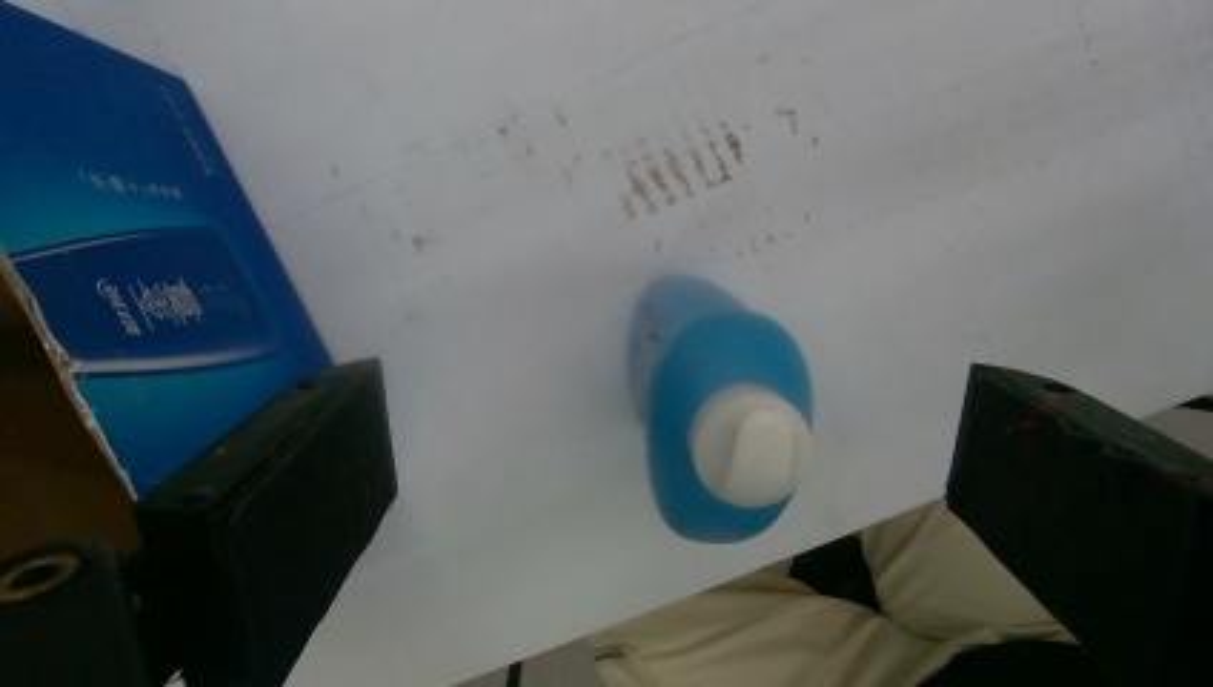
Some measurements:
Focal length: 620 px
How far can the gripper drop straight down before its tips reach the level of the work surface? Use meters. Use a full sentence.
To bring its tips level with the work surface, the hand must descend 0.239 metres.
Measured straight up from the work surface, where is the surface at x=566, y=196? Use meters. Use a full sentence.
Relative to the work surface, the height of the surface at x=566, y=196 is 0.000 metres.
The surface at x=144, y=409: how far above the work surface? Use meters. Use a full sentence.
Relative to the work surface, the height of the surface at x=144, y=409 is 0.142 metres.
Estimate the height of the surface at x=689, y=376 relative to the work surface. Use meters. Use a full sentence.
The surface at x=689, y=376 is 0.167 metres above the work surface.
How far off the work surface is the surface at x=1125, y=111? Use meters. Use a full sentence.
Measured up from the work surface, the surface at x=1125, y=111 is at 0.000 metres.
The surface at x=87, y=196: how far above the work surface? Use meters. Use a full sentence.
Measured up from the work surface, the surface at x=87, y=196 is at 0.115 metres.
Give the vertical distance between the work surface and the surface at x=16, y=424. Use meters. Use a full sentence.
Relative to the work surface, the height of the surface at x=16, y=424 is 0.082 metres.
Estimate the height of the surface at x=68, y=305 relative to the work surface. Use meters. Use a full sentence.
The surface at x=68, y=305 is 0.149 metres above the work surface.
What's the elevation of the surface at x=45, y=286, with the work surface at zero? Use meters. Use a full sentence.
Relative to the work surface, the height of the surface at x=45, y=286 is 0.153 metres.
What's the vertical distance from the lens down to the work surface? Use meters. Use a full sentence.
The camera is 0.349 metres above the work surface.
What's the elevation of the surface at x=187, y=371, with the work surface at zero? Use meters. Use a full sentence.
The surface at x=187, y=371 is 0.114 metres above the work surface.
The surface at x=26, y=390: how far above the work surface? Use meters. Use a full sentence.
Measured up from the work surface, the surface at x=26, y=390 is at 0.072 metres.
